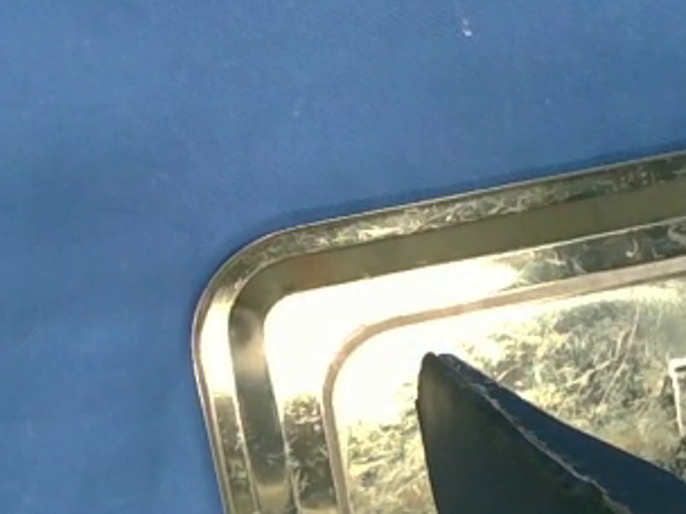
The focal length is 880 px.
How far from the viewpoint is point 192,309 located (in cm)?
26.0

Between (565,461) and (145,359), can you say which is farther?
(145,359)

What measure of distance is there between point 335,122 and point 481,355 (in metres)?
0.086

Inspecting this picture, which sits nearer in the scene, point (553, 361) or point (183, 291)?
point (183, 291)

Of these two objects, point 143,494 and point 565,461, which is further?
point 143,494

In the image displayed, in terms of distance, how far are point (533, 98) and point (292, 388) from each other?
4.45 inches

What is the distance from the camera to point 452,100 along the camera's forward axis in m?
0.263

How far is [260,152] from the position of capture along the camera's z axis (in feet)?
0.839

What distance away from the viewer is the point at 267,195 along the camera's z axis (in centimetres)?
25.8

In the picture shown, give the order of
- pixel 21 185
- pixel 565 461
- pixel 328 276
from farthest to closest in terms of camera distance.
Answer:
1. pixel 328 276
2. pixel 21 185
3. pixel 565 461

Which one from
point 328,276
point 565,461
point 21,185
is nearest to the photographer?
point 565,461

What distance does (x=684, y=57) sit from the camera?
10.76 inches

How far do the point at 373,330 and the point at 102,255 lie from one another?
8.5cm

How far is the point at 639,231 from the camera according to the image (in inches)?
11.11

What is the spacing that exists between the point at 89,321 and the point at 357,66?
10.9 cm

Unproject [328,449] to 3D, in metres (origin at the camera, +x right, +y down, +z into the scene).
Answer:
(-0.005, 0.060, 0.278)

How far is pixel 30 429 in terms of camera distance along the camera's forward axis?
257 millimetres

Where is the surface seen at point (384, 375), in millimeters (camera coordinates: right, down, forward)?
(12, 36, 276)

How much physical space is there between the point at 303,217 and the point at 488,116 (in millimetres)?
62

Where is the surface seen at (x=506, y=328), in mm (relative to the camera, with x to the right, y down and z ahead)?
(49, 22, 281)

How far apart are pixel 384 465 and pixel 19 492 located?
0.113 metres

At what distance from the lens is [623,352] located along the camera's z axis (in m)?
0.289

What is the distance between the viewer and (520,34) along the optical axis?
264mm
